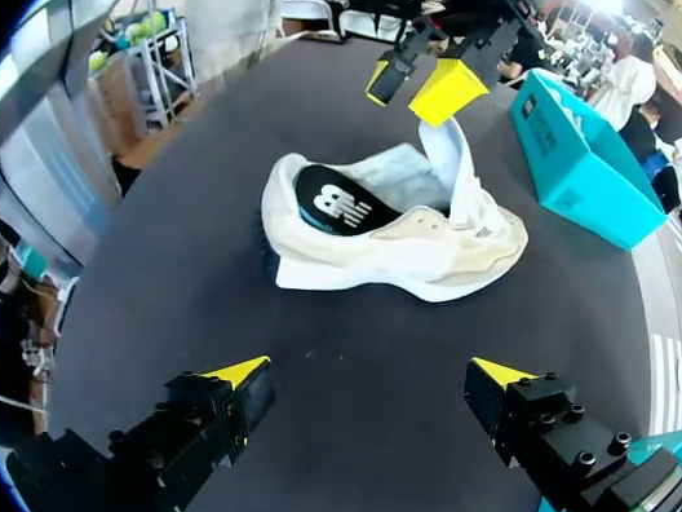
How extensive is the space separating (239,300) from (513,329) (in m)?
0.304

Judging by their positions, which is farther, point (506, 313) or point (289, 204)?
point (506, 313)

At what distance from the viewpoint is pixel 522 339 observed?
10.02 inches

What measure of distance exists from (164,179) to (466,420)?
0.491 metres

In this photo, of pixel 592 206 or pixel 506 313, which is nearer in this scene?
pixel 506 313

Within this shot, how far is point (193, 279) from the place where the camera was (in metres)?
0.266

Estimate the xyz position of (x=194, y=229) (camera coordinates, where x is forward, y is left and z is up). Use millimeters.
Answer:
(295, 179, 33)

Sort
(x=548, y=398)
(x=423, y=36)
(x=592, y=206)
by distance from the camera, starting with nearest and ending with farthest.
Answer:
(x=548, y=398) → (x=423, y=36) → (x=592, y=206)

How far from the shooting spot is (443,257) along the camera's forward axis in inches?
8.84

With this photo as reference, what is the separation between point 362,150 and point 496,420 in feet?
1.230

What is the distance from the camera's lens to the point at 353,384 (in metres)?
0.229

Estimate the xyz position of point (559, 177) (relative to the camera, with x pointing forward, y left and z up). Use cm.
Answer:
(31.4, -34.1, 12.9)

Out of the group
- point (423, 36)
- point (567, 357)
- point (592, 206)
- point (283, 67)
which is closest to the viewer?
point (423, 36)

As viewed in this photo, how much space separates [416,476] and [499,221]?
261mm

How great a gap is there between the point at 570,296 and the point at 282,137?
1.611 ft

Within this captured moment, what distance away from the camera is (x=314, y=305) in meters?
0.263

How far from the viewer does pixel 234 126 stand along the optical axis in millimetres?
395

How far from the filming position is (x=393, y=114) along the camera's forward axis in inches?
17.23

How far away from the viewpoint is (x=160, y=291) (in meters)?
0.256

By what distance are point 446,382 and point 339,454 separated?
0.125 meters

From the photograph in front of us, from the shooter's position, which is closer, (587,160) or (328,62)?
(587,160)

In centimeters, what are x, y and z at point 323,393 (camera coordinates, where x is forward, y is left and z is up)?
(22.3, 1.8, -12.3)

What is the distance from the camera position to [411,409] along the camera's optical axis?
0.718ft
